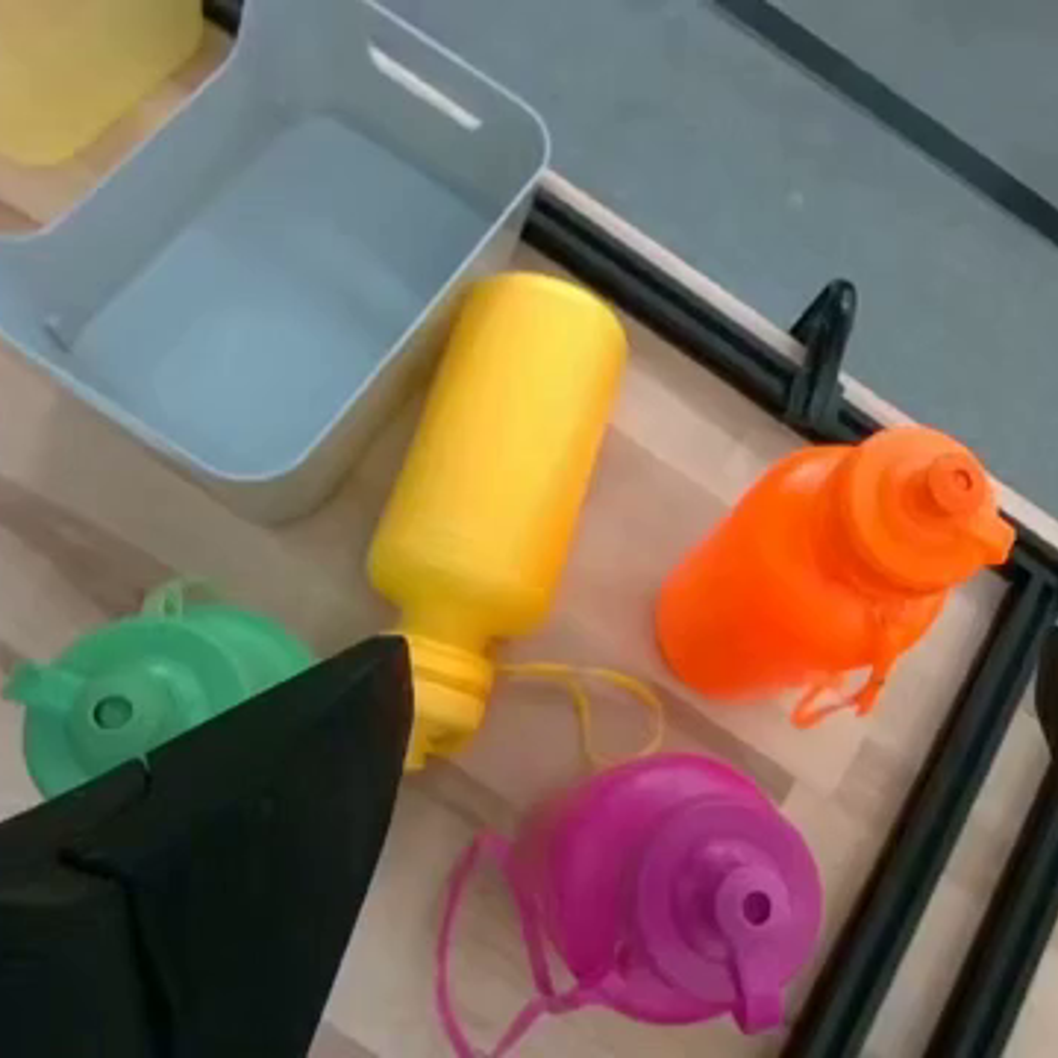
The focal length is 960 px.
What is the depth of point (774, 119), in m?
1.634
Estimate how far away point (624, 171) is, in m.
1.521
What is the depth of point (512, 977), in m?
0.366
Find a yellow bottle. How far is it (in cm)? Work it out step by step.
Position in the image: (492, 468)
Opposite edges: (391, 493), (566, 552)
Apparent size = √((566 − 391)² + (552 − 493)²) = 185 px
Actual size ≈ 6.9 cm
Distance = focal length × actual size ÷ apparent size = 960 × 6.9 ÷ 185 = 35.8 cm
